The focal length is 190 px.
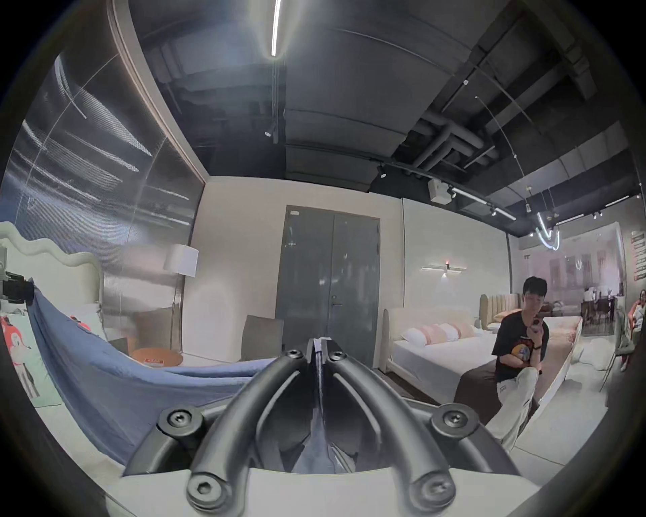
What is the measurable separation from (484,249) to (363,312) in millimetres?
3179

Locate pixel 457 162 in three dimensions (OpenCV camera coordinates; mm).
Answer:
(2720, -1967, 2905)

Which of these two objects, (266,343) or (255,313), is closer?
(266,343)

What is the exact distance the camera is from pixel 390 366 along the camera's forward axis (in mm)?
2193

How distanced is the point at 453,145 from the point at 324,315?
3389 mm

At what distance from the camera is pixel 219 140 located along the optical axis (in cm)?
271.8

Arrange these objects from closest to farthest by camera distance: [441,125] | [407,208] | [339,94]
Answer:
1. [339,94]
2. [441,125]
3. [407,208]

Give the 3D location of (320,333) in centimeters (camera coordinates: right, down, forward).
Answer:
(-3.5, 99.9, 246.3)

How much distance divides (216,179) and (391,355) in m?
3.675

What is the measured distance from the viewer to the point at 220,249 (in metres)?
2.406

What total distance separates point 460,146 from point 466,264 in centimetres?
217.1

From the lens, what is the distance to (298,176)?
2667mm

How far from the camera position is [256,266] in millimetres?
2456

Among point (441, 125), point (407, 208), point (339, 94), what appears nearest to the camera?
point (339, 94)

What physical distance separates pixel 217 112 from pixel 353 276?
3.411 m

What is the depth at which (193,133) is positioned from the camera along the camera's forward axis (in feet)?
8.217

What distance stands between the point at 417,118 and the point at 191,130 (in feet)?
11.865

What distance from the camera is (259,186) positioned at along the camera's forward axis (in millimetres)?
2659

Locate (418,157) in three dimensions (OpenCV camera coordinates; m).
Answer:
(1.611, -1.725, 2.677)

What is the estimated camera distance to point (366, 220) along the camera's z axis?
2.842m

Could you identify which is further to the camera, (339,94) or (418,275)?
(418,275)

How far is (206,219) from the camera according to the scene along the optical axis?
244.3 cm

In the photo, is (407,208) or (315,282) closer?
(315,282)
